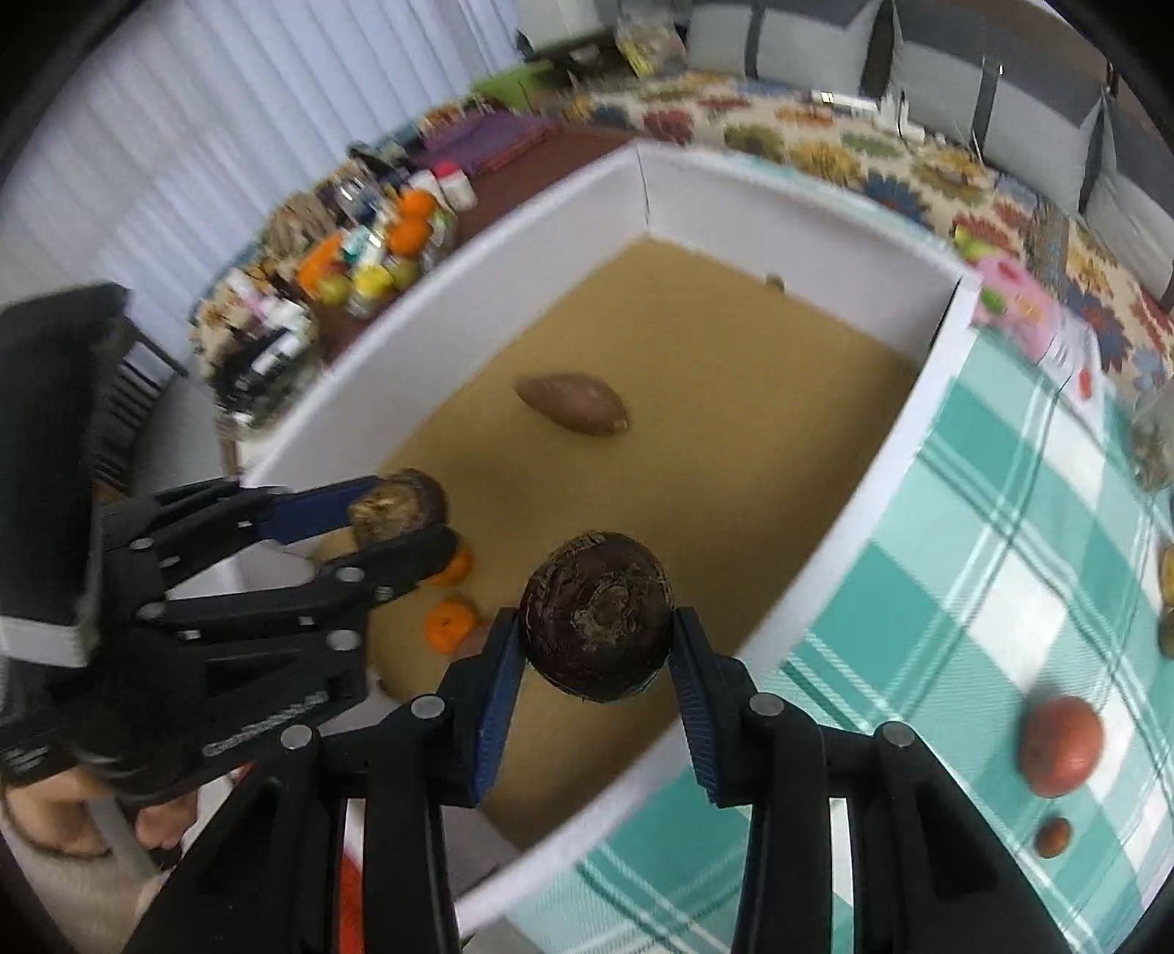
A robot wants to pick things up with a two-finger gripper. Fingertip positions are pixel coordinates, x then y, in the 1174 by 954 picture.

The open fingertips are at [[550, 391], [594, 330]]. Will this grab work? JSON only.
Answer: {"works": false, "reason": "finger_hits_object"}

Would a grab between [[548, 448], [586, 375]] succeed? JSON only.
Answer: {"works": true}

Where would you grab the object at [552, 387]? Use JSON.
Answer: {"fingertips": [[526, 426], [613, 384]]}

